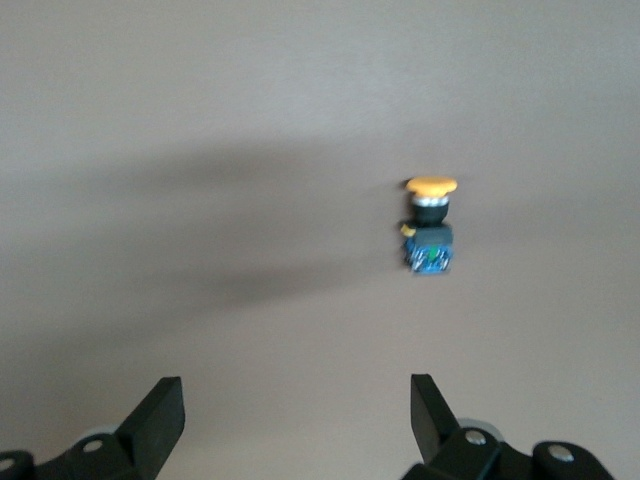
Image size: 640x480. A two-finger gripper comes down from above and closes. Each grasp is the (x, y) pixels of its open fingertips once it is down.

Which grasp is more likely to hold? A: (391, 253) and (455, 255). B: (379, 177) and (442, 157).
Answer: A

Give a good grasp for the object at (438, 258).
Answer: [[394, 235], [455, 216]]

